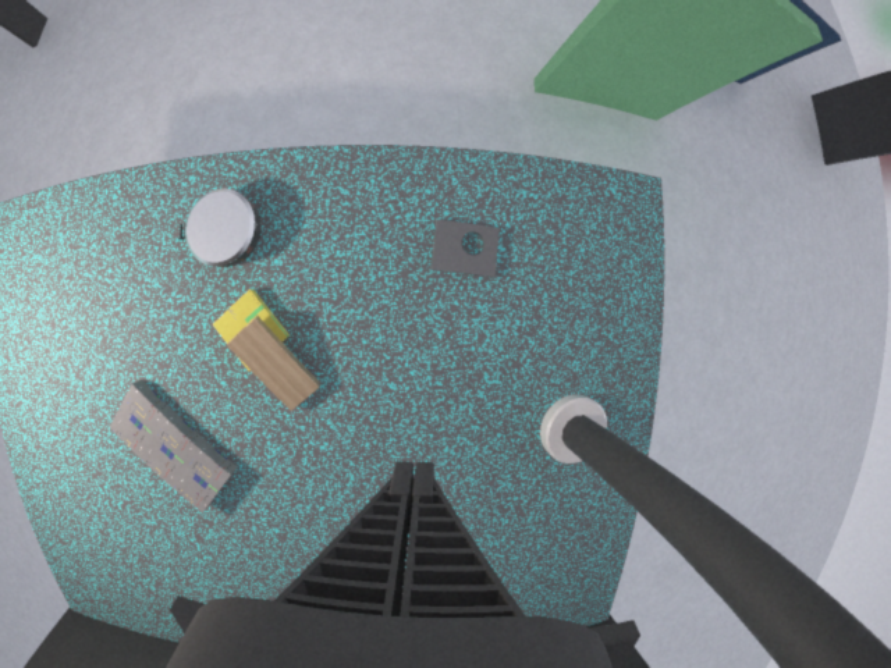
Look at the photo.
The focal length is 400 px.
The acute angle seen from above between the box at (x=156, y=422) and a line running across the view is 42°.
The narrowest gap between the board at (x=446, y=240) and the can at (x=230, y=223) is 7.7 inches.
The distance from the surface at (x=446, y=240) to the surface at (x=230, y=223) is 9.3 inches.
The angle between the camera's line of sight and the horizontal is 78°.
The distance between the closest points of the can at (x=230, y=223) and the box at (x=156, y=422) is 7.0 inches.
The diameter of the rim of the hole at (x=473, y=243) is 1.1 inches.
